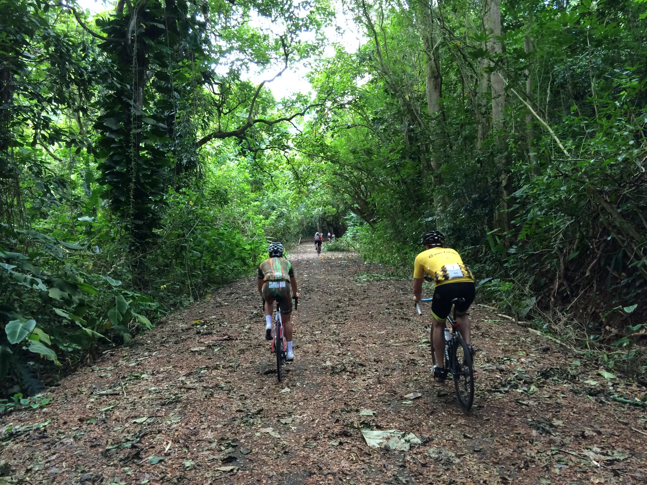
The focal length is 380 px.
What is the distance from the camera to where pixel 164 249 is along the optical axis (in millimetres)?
8979

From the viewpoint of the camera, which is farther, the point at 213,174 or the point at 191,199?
the point at 213,174

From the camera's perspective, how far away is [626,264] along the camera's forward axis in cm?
540

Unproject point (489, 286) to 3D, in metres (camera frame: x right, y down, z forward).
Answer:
(3.56, 0.93, 8.17)

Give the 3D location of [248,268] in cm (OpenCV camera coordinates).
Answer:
(-299, 104, 1536)

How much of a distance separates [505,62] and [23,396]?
8.92 m

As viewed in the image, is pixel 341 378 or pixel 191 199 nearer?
pixel 341 378

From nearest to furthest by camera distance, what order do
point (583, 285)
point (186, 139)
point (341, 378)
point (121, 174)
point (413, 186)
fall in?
1. point (341, 378)
2. point (583, 285)
3. point (121, 174)
4. point (186, 139)
5. point (413, 186)

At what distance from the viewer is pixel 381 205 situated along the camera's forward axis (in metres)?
15.8

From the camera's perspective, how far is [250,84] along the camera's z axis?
13.4 metres

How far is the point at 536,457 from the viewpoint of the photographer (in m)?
2.94

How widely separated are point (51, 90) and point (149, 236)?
3.15 meters

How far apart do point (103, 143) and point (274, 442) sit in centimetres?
671

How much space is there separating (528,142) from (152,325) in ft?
25.6

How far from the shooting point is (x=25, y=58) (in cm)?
559

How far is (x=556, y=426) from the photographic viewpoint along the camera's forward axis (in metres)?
3.36

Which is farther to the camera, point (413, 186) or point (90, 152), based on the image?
point (413, 186)

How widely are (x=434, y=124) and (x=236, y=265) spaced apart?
25.5ft

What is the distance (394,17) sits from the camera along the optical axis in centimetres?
1110

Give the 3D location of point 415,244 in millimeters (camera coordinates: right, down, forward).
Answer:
(3193, 58, 13241)

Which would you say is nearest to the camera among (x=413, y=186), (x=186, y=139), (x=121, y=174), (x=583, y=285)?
(x=583, y=285)

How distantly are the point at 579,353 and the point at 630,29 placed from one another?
5.69 meters

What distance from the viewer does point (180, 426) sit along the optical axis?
363 centimetres
